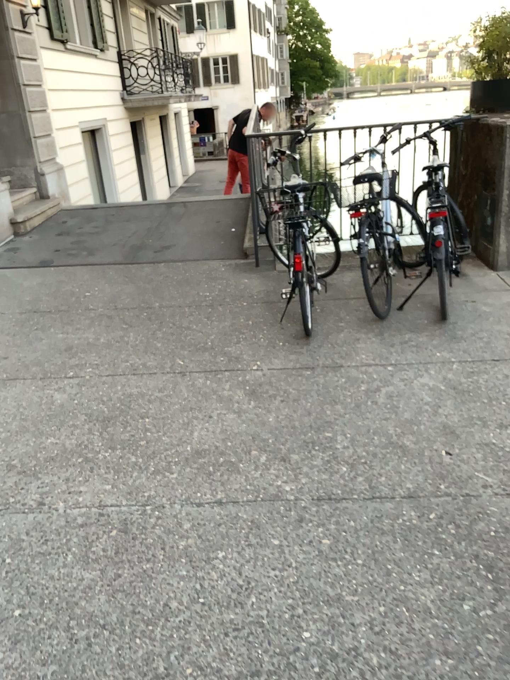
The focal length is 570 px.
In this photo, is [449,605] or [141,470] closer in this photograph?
[449,605]

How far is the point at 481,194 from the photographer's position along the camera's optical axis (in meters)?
4.69

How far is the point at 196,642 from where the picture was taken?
1.61 meters

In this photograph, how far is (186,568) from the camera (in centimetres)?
187

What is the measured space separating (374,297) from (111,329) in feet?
6.10

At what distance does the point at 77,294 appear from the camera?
459cm

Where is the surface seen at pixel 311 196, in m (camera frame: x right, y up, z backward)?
(0.34, 0.87, -3.53)

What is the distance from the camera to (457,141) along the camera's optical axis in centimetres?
472

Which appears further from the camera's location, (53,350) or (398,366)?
(53,350)

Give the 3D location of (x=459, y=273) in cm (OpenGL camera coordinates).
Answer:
(160, 51, -450)

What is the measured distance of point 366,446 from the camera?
8.02 ft

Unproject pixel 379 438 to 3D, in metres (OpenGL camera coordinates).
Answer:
(0.54, -0.44, -2.49)

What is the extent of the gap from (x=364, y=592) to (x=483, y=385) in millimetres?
1499

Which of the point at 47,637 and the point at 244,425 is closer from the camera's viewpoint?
the point at 47,637

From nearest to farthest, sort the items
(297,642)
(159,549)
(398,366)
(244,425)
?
(297,642) → (159,549) → (244,425) → (398,366)

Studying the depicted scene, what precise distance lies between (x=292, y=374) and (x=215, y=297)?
4.83 feet

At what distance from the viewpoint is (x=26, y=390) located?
3115mm

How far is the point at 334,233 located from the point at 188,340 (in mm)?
1174

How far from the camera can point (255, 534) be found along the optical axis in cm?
200

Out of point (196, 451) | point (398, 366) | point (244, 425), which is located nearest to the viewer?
point (196, 451)

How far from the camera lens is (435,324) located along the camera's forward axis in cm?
365

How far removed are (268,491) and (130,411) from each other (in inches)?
36.5

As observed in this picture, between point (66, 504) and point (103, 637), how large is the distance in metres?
0.67
